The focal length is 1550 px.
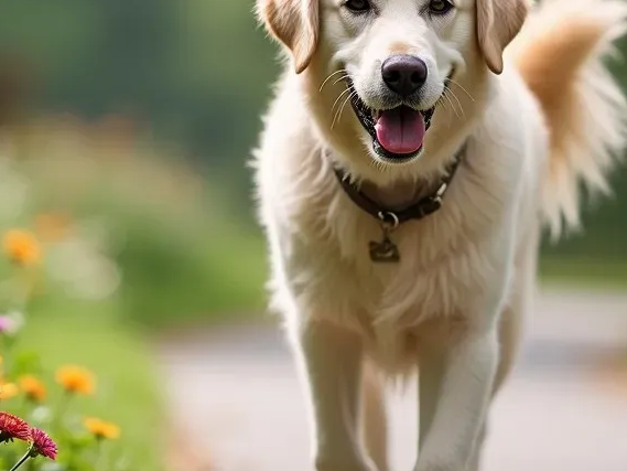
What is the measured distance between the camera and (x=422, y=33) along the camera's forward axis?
422 cm

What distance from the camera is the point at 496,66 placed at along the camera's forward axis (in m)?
4.37

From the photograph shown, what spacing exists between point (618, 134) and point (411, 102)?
228 centimetres

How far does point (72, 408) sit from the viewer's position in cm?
648

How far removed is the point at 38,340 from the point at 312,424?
434cm

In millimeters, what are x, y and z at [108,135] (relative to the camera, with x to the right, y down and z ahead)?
(-2339, -1143, 17624)

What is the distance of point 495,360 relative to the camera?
445 centimetres

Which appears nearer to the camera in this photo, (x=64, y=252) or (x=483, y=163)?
(x=483, y=163)

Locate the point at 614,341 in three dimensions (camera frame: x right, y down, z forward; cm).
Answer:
(259, 91, 1356)

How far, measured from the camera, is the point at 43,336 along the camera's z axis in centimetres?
905

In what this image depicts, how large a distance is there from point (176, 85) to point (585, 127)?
3420 centimetres

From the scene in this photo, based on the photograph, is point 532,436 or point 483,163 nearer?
point 483,163

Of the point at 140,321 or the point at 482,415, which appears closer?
the point at 482,415

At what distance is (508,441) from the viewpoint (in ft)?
26.6

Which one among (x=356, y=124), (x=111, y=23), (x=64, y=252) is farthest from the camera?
(x=111, y=23)

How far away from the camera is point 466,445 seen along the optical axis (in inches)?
169

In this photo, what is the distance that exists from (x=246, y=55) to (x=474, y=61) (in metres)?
29.3

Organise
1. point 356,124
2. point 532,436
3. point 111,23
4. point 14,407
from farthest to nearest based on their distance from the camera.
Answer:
point 111,23 → point 532,436 → point 14,407 → point 356,124

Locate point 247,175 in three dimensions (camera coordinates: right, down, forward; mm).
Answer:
(-1515, -1363, 35536)

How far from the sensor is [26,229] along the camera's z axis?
39.9 feet

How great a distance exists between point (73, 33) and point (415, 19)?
37276 millimetres

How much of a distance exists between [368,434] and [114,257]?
10.6 meters

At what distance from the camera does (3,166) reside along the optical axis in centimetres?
1338
